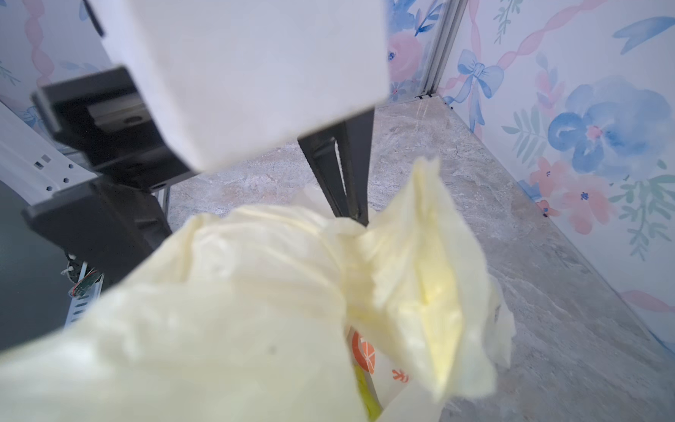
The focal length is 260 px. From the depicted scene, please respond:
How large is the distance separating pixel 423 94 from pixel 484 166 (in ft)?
0.972

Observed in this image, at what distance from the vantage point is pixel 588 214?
1.546 feet

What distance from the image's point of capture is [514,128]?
1.827 feet

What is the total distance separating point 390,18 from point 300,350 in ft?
2.299

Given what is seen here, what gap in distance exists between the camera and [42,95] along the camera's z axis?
0.065 m

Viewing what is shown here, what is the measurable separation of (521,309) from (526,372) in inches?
3.30

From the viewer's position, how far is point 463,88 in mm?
655

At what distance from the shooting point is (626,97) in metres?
0.390

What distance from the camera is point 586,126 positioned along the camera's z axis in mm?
441

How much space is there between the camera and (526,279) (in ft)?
1.462

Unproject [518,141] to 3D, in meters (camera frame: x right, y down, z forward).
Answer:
(0.377, -0.136, 0.554)

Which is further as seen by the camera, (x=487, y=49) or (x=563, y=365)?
(x=487, y=49)

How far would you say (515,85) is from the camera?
0.531m

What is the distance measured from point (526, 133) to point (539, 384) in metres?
0.416

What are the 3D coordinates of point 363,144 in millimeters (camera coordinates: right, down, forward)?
(10, -26, 105)

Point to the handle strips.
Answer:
[422,278]

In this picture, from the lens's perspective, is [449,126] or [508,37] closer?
[508,37]

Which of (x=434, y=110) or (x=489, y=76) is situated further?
(x=434, y=110)
